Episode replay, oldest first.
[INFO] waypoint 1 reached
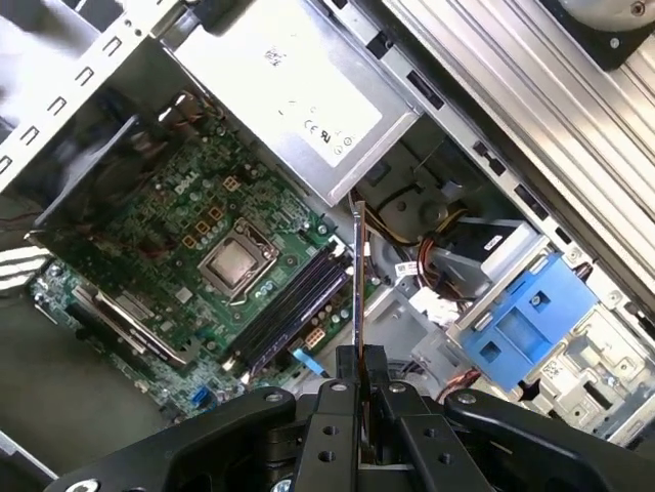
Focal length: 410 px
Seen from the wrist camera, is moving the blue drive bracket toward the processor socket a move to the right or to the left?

left

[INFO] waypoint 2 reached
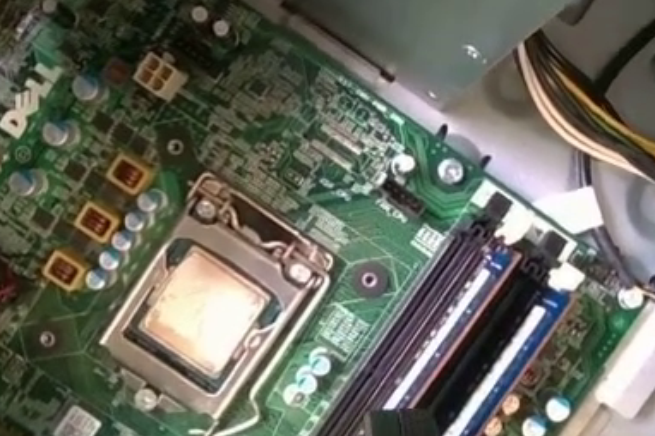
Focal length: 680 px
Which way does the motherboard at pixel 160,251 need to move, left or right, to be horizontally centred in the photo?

right

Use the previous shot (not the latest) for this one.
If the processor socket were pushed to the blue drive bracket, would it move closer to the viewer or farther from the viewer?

closer

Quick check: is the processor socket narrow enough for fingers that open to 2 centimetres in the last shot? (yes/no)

no

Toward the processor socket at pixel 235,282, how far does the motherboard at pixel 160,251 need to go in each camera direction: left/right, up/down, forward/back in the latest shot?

right 2.4 centimetres, then down 1.0 centimetres, then back 0.0 centimetres

